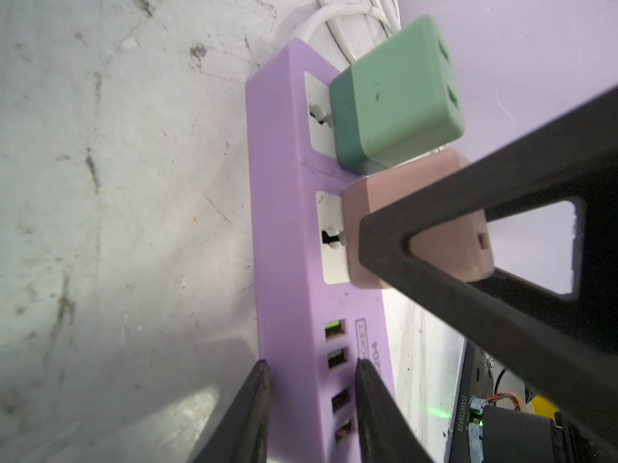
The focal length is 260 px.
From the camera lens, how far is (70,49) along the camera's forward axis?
0.258ft

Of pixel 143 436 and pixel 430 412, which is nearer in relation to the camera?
pixel 143 436

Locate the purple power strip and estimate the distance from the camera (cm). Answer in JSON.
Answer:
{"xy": [284, 240], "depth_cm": 9.8}

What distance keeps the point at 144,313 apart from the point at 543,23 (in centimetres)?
49.6

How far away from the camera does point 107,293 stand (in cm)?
7.5

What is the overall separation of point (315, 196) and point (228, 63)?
0.248ft

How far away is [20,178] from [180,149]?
42 millimetres

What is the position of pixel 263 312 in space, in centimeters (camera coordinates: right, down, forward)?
(-1.8, 2.9, 10.3)

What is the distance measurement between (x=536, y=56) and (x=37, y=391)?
0.516 meters

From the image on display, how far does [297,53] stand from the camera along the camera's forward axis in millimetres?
107

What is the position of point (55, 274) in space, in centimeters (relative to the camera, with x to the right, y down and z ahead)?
(-6.5, 1.0, 6.9)

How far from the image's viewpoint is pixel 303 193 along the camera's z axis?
0.310 ft

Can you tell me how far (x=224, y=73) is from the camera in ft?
0.385

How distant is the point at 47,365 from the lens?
6.5cm

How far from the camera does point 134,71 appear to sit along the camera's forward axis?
9.0cm

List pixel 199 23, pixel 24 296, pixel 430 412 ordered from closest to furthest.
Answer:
pixel 24 296 < pixel 199 23 < pixel 430 412

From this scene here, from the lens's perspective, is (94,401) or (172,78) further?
(172,78)

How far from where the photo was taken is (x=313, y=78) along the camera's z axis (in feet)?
0.360
